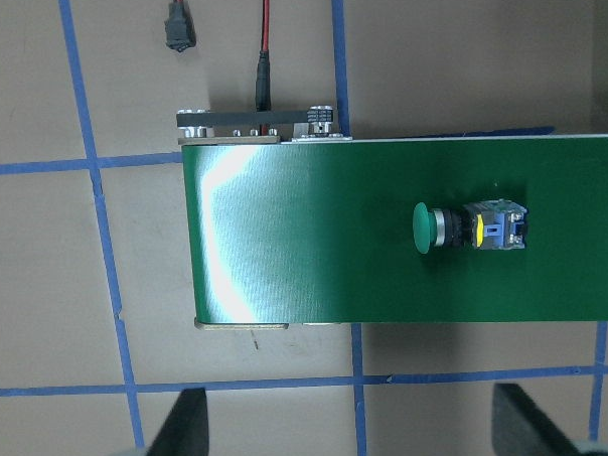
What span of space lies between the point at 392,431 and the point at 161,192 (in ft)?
1.117

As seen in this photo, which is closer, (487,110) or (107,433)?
(487,110)

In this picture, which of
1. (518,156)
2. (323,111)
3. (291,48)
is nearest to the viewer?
(518,156)

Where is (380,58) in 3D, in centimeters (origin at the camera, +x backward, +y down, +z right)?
(-40.9, -14.8, 6.7)

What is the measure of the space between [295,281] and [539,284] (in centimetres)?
19.3

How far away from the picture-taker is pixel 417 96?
1.359 feet

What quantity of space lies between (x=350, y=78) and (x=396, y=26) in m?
0.057

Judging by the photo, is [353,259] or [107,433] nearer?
[353,259]

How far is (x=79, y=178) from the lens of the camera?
0.449m

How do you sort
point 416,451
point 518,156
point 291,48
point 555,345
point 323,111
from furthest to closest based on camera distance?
point 416,451, point 555,345, point 291,48, point 323,111, point 518,156

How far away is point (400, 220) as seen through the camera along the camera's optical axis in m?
0.366

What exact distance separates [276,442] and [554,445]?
1.447 feet

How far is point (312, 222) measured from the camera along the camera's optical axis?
0.370 metres

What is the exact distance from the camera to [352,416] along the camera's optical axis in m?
0.490

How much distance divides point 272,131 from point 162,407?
0.324m

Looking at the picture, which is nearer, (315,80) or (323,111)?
(323,111)

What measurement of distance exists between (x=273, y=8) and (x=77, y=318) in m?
0.359

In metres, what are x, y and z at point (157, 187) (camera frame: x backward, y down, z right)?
(-0.446, -0.038, -0.139)

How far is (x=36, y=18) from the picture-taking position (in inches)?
16.45

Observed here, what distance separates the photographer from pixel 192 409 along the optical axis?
13.1 cm

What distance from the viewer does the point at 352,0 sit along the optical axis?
15.73 inches

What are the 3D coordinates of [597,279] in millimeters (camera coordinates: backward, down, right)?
(-363, 40, 231)

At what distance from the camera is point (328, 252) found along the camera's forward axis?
0.374 meters
